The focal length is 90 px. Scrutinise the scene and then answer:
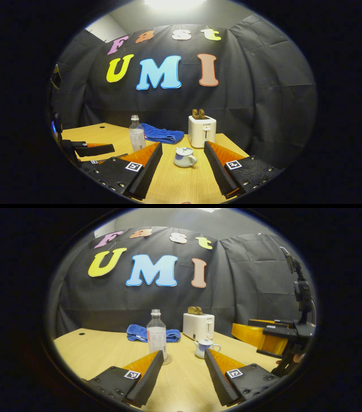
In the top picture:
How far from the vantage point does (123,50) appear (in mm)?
649

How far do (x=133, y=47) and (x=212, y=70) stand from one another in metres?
0.822

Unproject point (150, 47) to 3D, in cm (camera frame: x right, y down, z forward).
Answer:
(-28.9, -60.1, 65.3)

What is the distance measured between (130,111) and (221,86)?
2.519 feet

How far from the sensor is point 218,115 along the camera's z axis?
649 mm

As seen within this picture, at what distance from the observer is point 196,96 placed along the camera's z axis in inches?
25.77

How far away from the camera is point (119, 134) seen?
1.696ft

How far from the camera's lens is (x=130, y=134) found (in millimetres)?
273

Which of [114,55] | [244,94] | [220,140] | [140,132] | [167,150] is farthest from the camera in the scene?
[114,55]

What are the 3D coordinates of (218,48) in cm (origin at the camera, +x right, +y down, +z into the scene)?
(36.6, -61.7, 65.6)

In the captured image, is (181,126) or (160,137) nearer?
(160,137)

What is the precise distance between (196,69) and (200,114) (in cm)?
40.3

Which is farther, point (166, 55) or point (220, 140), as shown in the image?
point (166, 55)

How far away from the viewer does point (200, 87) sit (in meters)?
0.654

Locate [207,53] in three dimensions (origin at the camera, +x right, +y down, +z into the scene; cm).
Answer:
(22.9, -51.6, 65.6)

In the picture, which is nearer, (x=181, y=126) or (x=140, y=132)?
(x=140, y=132)

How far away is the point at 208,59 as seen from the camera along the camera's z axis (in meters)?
0.654

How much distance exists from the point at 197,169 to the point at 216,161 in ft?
0.837

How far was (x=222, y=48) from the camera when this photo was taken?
25.81 inches

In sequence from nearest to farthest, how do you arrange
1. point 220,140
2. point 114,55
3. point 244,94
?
point 220,140, point 244,94, point 114,55

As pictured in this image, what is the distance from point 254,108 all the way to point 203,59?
1.927 feet

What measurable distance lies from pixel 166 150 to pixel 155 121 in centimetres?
31.8

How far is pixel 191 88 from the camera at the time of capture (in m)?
0.646
